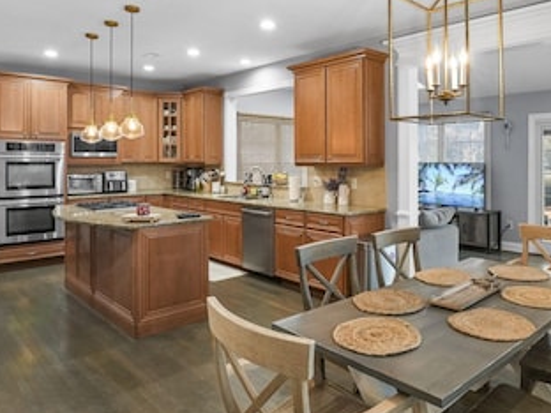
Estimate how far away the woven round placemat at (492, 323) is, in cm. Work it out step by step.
Edges: (448, 317), (535, 332)
Actual size ≈ 34.5 cm
Apparent size = √((535 - 448)² + (332 - 317)²) = 88 px
Focal length ≈ 460 px
Depth = focal length × actual size / apparent size = 460 × 34.5 / 88 = 180.3 cm
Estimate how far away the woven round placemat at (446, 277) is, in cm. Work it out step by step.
Edges: (414, 277), (471, 277)
Actual size ≈ 31.1 cm
Apparent size = 471 - 414 = 57 px
Depth = focal length × actual size / apparent size = 460 × 31.1 / 57 = 251.0 cm
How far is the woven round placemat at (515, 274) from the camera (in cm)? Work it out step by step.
Edges: (488, 270), (549, 275)
Actual size ≈ 33.9 cm
Apparent size = √((549 - 488)² + (275 - 270)²) = 61 px
Depth = focal length × actual size / apparent size = 460 × 33.9 / 61 = 255.6 cm
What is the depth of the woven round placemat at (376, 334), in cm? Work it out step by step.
Edges: (331, 334), (421, 338)
Actual size ≈ 33.4 cm
Apparent size = √((421 - 331)² + (338 - 334)²) = 90 px
Depth = focal length × actual size / apparent size = 460 × 33.4 / 90 = 170.7 cm
